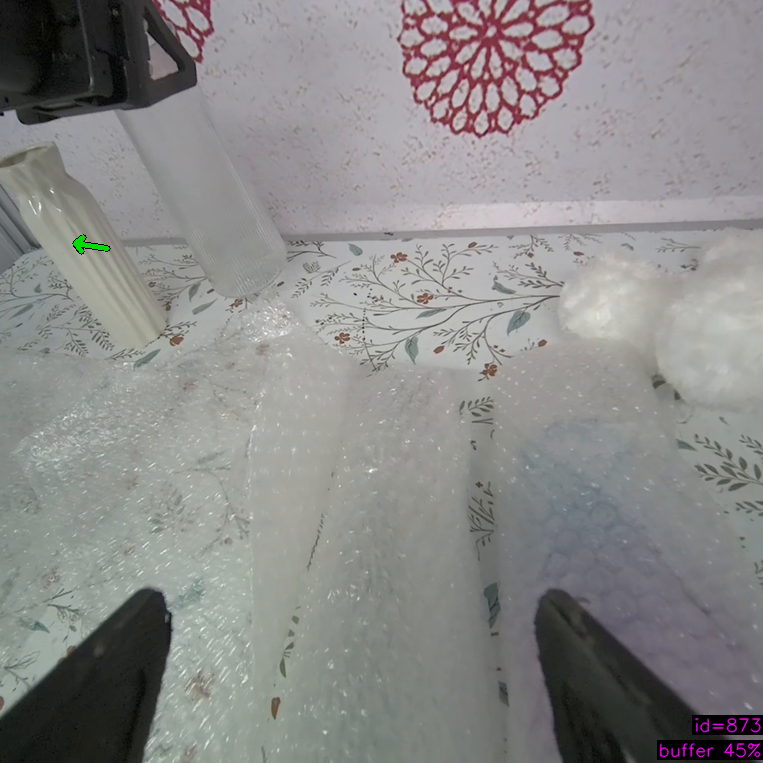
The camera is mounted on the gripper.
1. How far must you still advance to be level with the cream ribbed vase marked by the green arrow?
32.1 centimetres
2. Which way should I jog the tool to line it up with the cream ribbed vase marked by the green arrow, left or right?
Left
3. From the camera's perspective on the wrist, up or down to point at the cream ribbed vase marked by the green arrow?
Up
